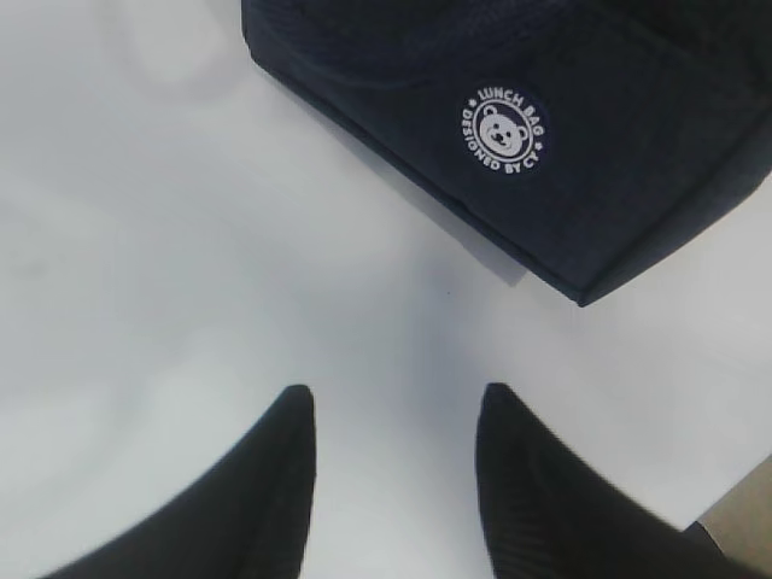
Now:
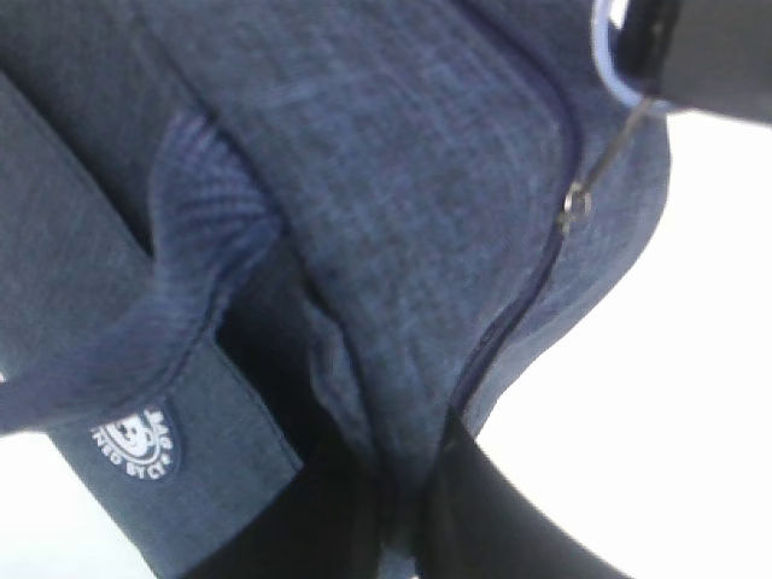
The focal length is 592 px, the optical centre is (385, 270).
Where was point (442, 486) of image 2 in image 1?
on the gripper
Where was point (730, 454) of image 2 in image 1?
out of view
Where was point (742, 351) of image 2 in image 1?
out of view
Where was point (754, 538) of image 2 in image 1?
out of view
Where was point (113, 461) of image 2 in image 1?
[496, 162]
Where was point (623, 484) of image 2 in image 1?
out of view
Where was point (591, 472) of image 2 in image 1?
out of view
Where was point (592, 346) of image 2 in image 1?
out of view
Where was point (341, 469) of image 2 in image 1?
on the gripper
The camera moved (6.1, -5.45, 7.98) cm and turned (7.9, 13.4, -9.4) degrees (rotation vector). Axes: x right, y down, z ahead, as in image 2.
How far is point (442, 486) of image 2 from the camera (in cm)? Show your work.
Match in image 1: it moves with the camera, so can't triangulate
Estimated depth ≈ 8.1 cm
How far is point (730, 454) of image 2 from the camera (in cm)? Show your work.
Match in image 1: out of view, so can't triangulate
Estimated depth ≈ 35.0 cm
